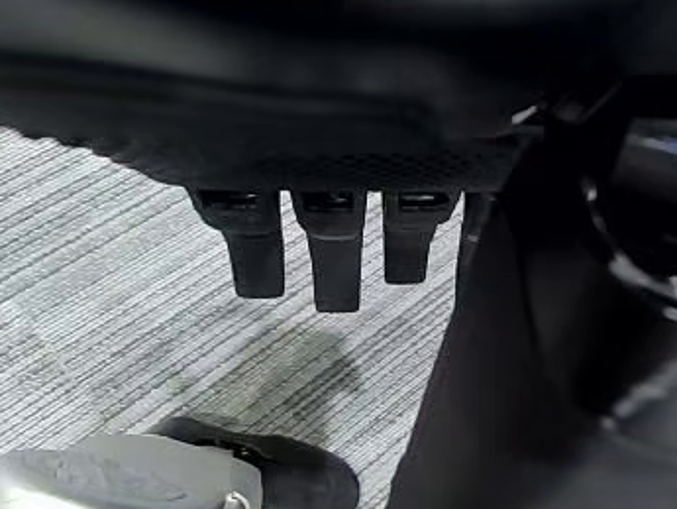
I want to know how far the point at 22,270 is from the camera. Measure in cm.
Around 58.1 centimetres.
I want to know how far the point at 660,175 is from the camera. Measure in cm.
Around 6.1 centimetres.
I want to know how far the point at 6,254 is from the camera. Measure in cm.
Around 58.2 centimetres.
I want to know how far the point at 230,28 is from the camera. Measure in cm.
Around 5.8 centimetres.
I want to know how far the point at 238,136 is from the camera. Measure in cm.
Around 7.5 centimetres.
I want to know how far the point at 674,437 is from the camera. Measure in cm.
Around 6.1 centimetres.
